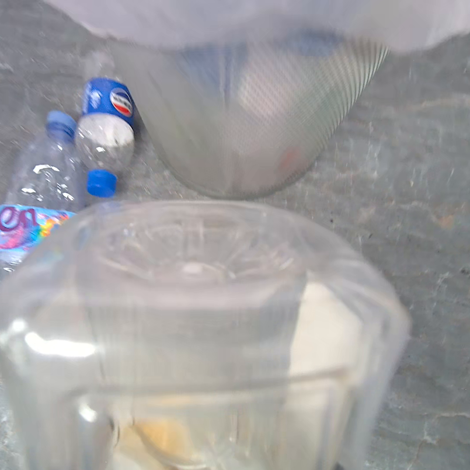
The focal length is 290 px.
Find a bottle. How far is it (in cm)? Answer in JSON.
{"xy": [104, 129], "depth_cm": 30.8}
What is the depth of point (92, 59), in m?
0.400
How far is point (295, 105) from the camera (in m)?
0.193
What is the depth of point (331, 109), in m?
0.217
